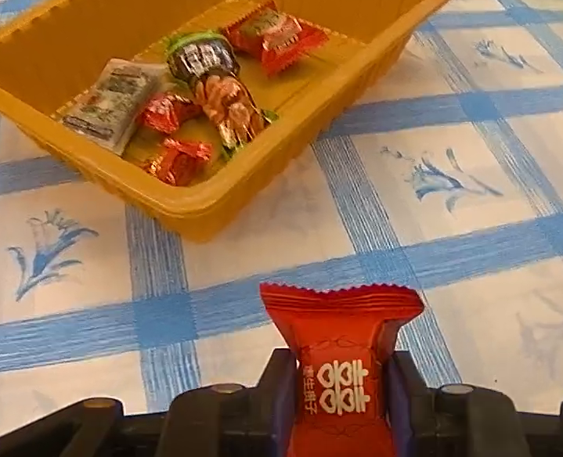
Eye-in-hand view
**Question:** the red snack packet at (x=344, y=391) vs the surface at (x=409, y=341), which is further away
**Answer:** the surface at (x=409, y=341)

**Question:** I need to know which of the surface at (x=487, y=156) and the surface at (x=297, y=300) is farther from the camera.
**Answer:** the surface at (x=487, y=156)

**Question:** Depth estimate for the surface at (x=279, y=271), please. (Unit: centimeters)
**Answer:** 28.7cm

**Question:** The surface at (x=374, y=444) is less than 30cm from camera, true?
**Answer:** yes

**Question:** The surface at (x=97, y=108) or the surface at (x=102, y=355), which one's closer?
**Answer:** the surface at (x=102, y=355)

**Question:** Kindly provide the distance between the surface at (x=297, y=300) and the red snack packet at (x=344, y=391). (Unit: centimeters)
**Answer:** 2.9cm

